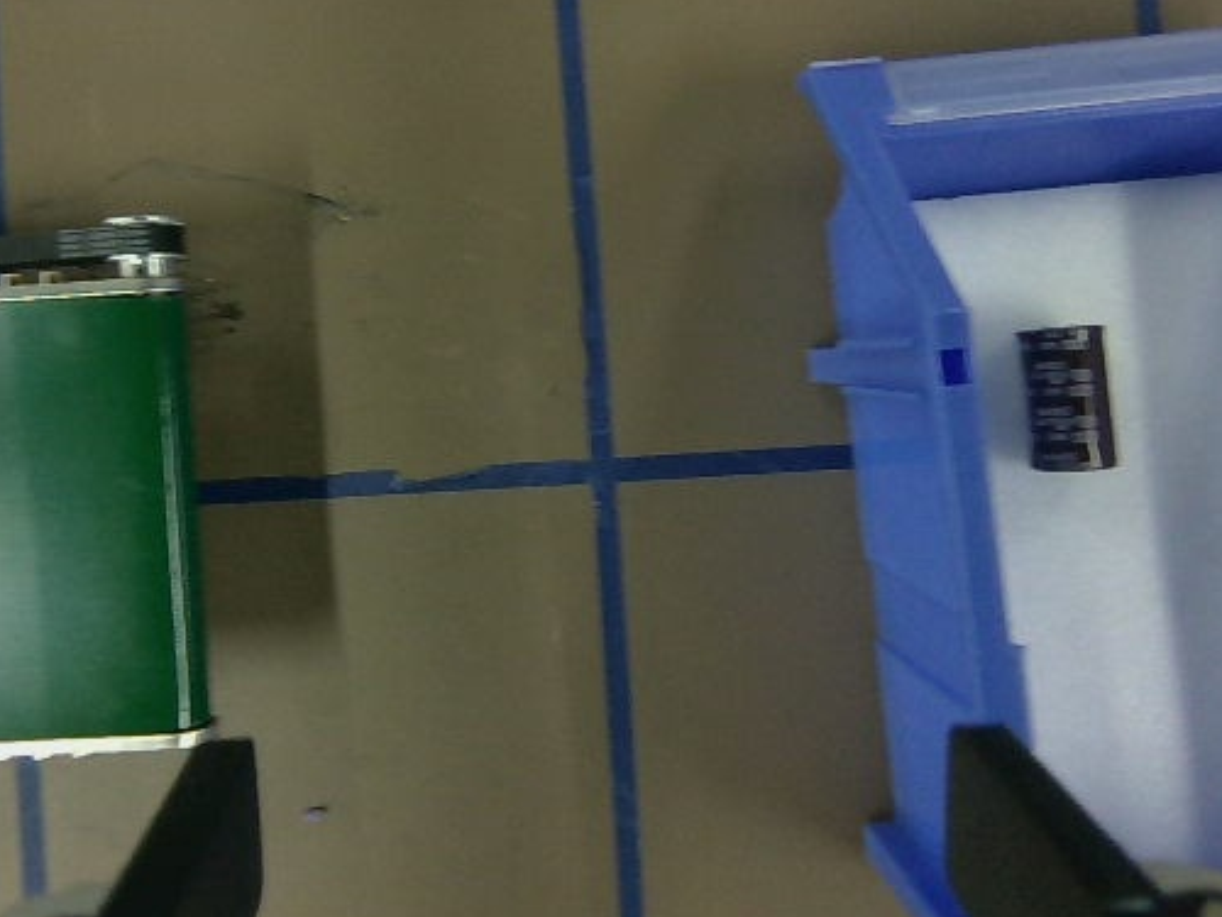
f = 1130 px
### need width of the capacitor
Round it.
3 centimetres

### Guess the length of the capacitor. Round it.
5 centimetres

### Find the real distance, not the image one, between the capacitor at (x=1066, y=355) and the blue bin at (x=1191, y=103). Round it.
10 centimetres

### I want to know how far the capacitor is from the camera. Round it.
42 centimetres

